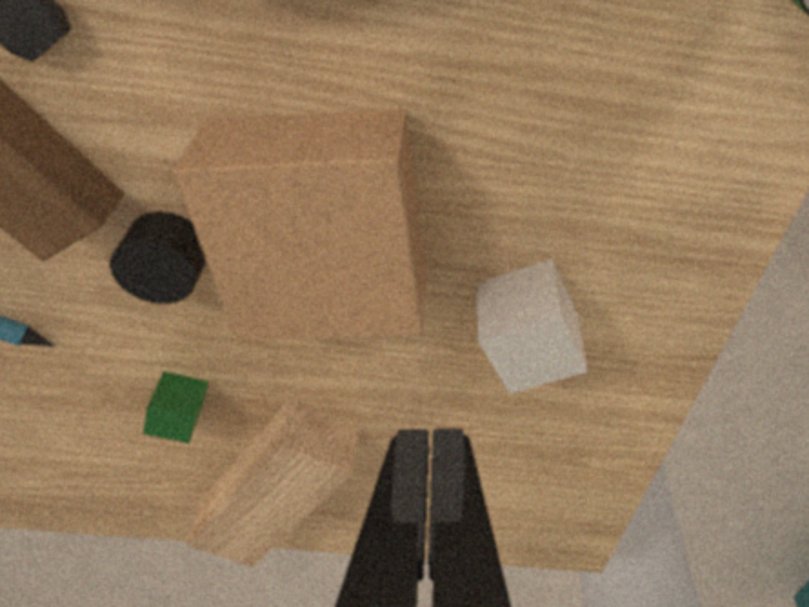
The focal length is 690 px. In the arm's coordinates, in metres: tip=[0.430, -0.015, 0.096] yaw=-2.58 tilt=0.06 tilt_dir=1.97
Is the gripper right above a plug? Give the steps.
Plug: pixel (9, 6)
Going straight down, the gripper lands at: (446, 114)
Gap right in the image ≈ -0.142 m
Gap up in the image ≈ 0.045 m
Image right, in the arm's axes = (cos(yaw), sin(yaw)) = (cos(-2.58), sin(-2.58)) = (-0.846, -0.533)
Image up, in the arm's axes = (-sin(yaw), cos(yaw)) = (0.533, -0.846)
Move = gap right × image right + gap up × image up = -0.142 × (-0.846, -0.533) + 0.045 × (0.533, -0.846) = (0.144, 0.038) m
New position = tip + move = (0.430, -0.015) + (0.144, 0.038) = (0.574, 0.023) m
Distance to move = √(0.144² + 0.038²) = 0.149 m
Lined up (within 0.02 m)? 0.149 ≥ 0.02, so no
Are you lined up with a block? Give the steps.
Block: pixel (529, 328)
Going straight down, the gripper lands at: (446, 114)
Gap right in the image ≈ 0.034 m
Gap up in the image ≈ -0.078 m
Image right, in the arm's axes = (cos(yaw), sin(yaw)) = (cos(-2.58), sin(-2.58)) = (-0.846, -0.533)
Image up, in the arm's axes = (-sin(yaw), cos(yaw)) = (0.533, -0.846)
Move = gap right × image right + gap up × image up = 0.034 × (-0.846, -0.533) + (-0.078) × (0.533, -0.846) = (-0.070, 0.048) m
New position = tip + move = (0.430, -0.015) + (-0.070, 0.048) = (0.360, 0.033) m
Distance to move = √((-0.070)² + 0.048²) = 0.085 m
Lined up (within 0.02 m)? 0.085 ≥ 0.02, so no
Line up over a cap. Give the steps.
Cap: pixel (159, 258)
Going straight down, the gripper lands at: (446, 114)
Gap right in the image ≈ -0.116 m
Gap up in the image ≈ -0.053 m
Image right, in the arm's axes = (cos(yaw), sin(yaw)) = (cos(-2.58), sin(-2.58)) = (-0.846, -0.533)
Image up, in the arm's axes = (-sin(yaw), cos(yaw)) = (0.533, -0.846)
Move = gap right × image right + gap up × image up = -0.116 × (-0.846, -0.533) + (-0.053) × (0.533, -0.846) = (0.070, 0.107) m
New position = tip + move = (0.430, -0.015) + (0.070, 0.107) = (0.500, 0.092) m
Distance to move = √(0.070² + 0.107²) = 0.128 m
Lined up before moving (within 0.02 m)? 0.128 ≥ 0.02, so no
